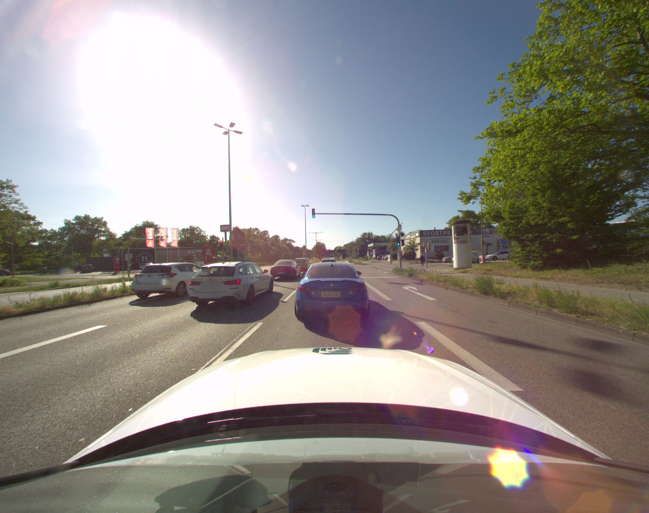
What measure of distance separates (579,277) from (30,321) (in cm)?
1862

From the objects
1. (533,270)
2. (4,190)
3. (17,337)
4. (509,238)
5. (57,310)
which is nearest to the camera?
(17,337)

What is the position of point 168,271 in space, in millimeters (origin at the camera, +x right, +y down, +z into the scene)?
(-6491, 653, 9823)

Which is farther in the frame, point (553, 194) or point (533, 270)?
point (533, 270)

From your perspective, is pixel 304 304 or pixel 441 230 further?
pixel 441 230

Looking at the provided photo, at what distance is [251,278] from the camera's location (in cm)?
842

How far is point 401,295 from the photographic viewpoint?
9.81 m

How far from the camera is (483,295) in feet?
28.7

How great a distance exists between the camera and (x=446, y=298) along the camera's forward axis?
906 cm

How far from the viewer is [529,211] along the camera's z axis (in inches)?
517

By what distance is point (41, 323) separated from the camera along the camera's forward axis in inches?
247

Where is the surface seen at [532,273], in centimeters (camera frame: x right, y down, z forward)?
(1022, 91, 1220)

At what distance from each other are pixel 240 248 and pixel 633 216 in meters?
67.9

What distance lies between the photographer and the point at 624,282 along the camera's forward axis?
839 cm

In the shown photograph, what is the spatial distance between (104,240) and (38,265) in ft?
60.5

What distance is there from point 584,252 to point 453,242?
870 centimetres

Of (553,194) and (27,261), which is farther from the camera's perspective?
(27,261)

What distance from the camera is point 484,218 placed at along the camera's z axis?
54.1 feet

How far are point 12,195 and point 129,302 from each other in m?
21.9

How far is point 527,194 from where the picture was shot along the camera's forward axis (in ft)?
46.4

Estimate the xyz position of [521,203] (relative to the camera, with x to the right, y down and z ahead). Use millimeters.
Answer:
(11627, -3062, 14638)

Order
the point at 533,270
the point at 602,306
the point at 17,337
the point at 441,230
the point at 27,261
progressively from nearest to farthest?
1. the point at 17,337
2. the point at 602,306
3. the point at 533,270
4. the point at 441,230
5. the point at 27,261

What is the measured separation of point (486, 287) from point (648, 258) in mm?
6694
